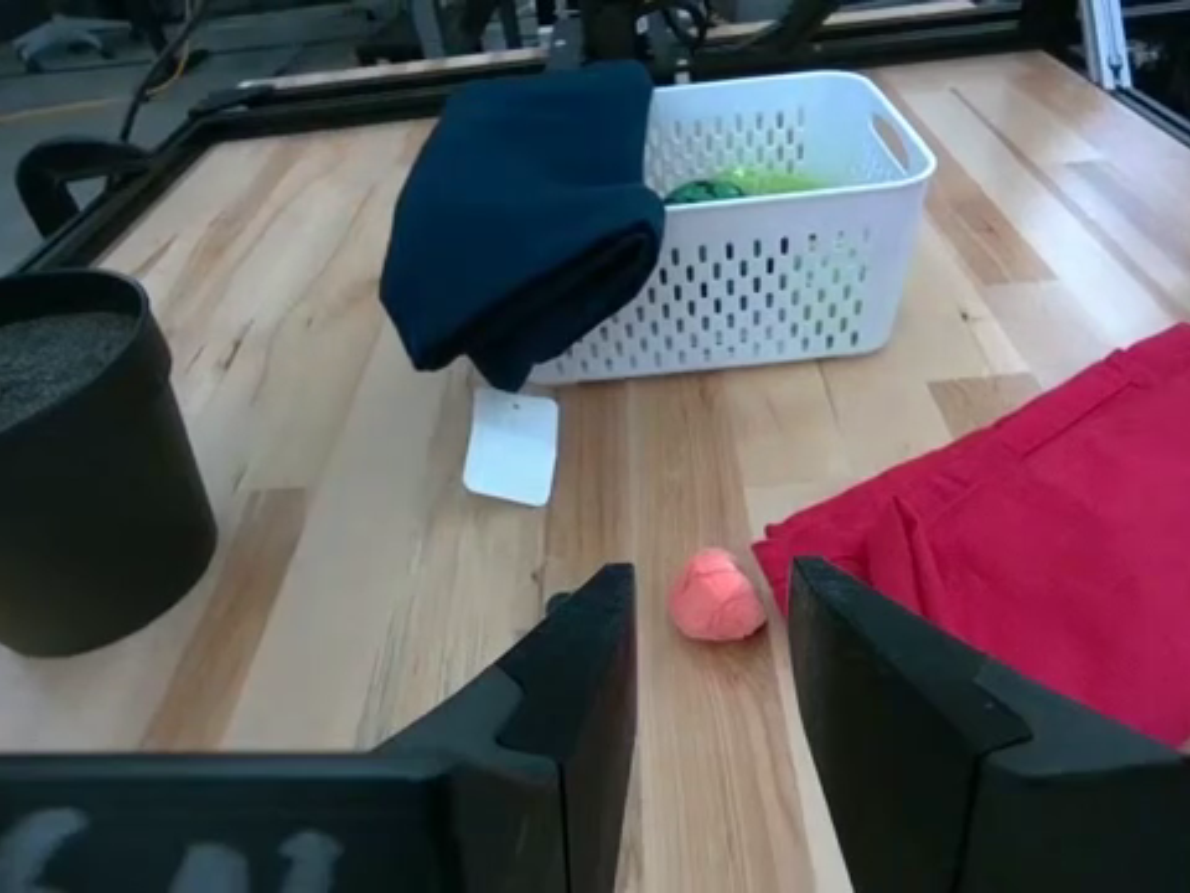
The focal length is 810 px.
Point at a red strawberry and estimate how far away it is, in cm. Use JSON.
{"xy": [717, 596], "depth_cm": 25.6}
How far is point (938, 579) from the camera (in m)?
0.250
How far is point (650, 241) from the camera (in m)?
0.283
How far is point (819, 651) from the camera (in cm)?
9.1
